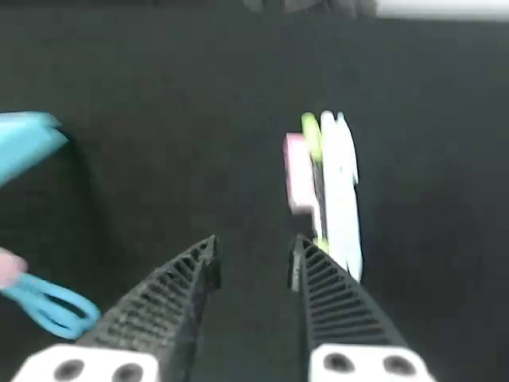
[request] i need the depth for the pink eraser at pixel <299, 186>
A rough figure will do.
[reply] about 28 centimetres
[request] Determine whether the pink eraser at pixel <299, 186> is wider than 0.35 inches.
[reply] yes
